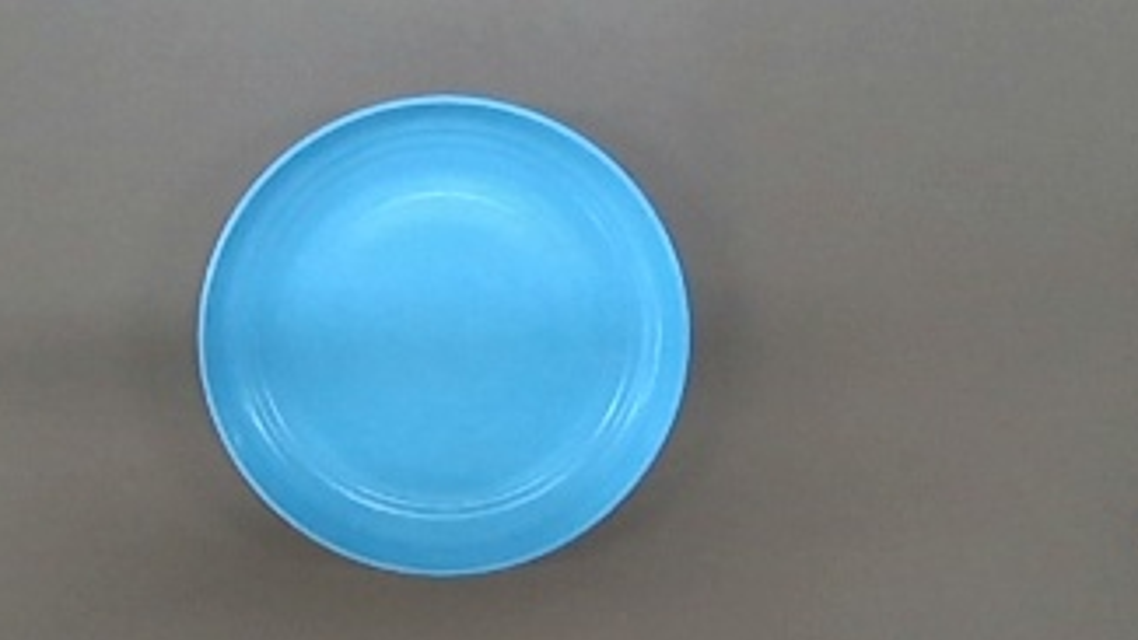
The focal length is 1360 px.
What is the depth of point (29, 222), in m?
0.56
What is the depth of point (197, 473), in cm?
58.2
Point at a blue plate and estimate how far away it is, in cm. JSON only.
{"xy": [442, 316], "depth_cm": 56.3}
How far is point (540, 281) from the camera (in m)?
0.56
